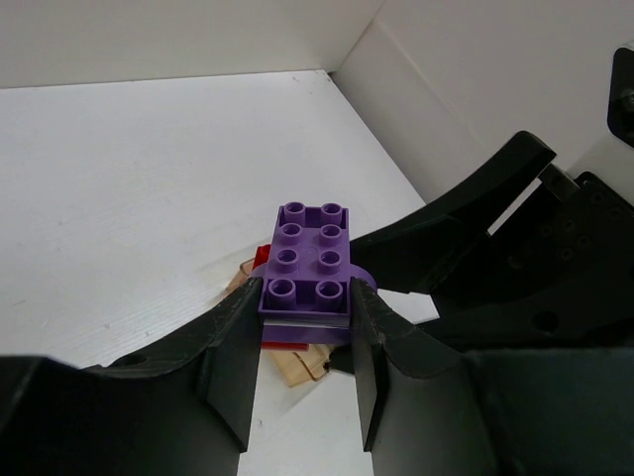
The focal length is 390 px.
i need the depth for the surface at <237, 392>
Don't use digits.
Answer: ten centimetres
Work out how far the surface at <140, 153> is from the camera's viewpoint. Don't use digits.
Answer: fifty-three centimetres
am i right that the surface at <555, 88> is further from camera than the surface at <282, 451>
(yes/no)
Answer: yes
